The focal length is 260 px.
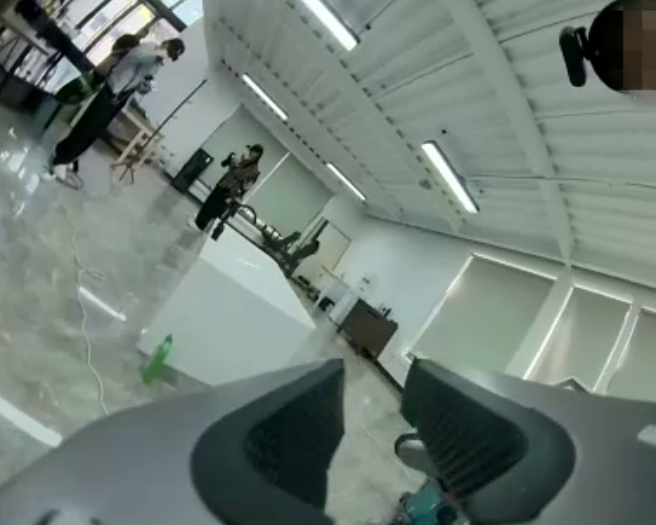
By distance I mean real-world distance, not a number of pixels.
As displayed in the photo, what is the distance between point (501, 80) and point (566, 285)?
8.693ft

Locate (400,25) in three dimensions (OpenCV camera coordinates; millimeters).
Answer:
(554, -2092, 1703)

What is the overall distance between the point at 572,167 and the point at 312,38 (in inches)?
124.60

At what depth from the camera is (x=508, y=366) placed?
2655 millimetres

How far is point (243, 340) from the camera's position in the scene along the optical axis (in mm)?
1297

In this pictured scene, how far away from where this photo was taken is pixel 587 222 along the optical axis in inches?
75.16

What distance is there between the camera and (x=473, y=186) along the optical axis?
9.853ft

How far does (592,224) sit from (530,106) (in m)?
1.53

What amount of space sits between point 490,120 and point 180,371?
299.2 cm

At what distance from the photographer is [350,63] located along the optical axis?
2612 mm

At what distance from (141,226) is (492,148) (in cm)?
361.4

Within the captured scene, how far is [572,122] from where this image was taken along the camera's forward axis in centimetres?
126.6

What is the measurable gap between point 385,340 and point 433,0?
4398 millimetres

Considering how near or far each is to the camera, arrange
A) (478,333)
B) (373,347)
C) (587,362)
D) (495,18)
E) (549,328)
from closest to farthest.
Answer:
1. (495,18)
2. (587,362)
3. (549,328)
4. (478,333)
5. (373,347)

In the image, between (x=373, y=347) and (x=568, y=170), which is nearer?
(x=568, y=170)

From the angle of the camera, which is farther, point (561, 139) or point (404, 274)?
point (404, 274)

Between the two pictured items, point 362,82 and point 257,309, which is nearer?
point 257,309

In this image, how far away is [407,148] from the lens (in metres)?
3.33

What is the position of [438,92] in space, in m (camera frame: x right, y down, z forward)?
(1.051, -1.694, 2.112)

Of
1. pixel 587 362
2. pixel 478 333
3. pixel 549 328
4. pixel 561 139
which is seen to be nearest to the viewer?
pixel 561 139

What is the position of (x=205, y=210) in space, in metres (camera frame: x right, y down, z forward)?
(-1.862, -0.748, 3.815)

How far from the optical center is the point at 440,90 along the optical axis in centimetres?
207.6

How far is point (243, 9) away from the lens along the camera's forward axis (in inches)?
111.37
